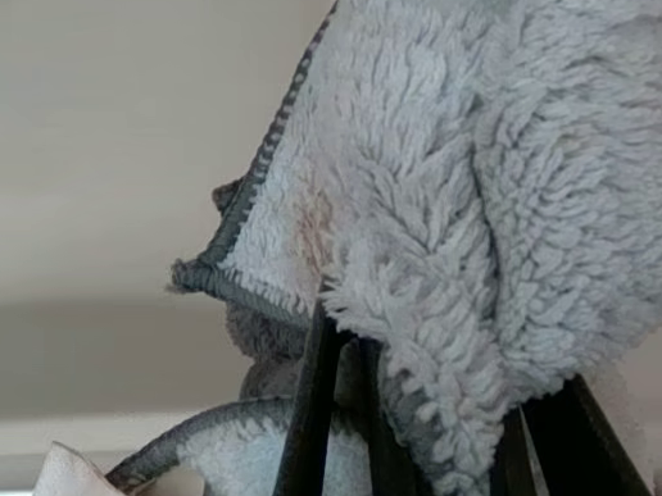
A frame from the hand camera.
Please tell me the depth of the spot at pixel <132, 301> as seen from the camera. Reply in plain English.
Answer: The spot at pixel <132, 301> lies at roughly 41.2 cm from the camera.
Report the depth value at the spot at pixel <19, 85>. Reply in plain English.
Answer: The spot at pixel <19, 85> is at a depth of 44.6 cm.
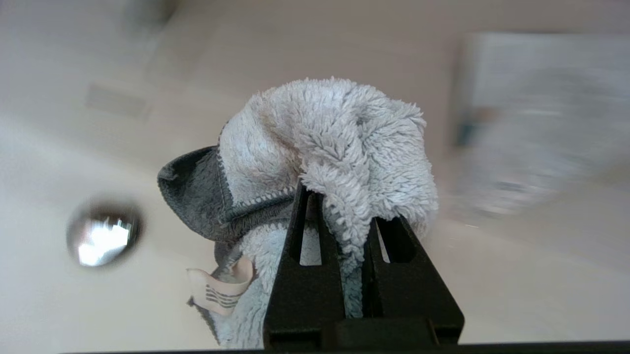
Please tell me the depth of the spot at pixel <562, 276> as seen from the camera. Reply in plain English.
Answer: The spot at pixel <562, 276> lies at roughly 26.8 cm from the camera.
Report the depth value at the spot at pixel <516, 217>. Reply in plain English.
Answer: The spot at pixel <516, 217> is at a depth of 28.9 cm.
